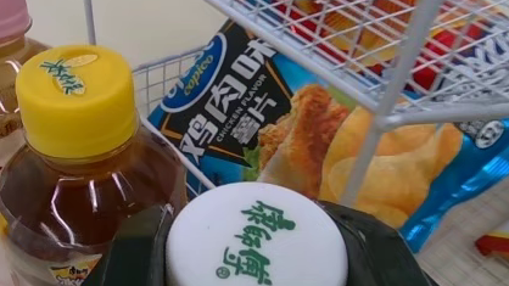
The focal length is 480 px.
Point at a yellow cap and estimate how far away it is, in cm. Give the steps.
Pixel: (73, 89)
Opposite edges: (20, 108), (133, 95)
Span in the image = √((133 − 20)² + (108 − 95)²) = 114 px
Real span ≈ 2.8 cm
Distance from the camera = focal length × real span / span in the image = 480 × 2.8 / 114 = 11.8 cm
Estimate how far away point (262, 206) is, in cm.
8.5
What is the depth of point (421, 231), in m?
0.21
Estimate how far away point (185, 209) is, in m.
0.09
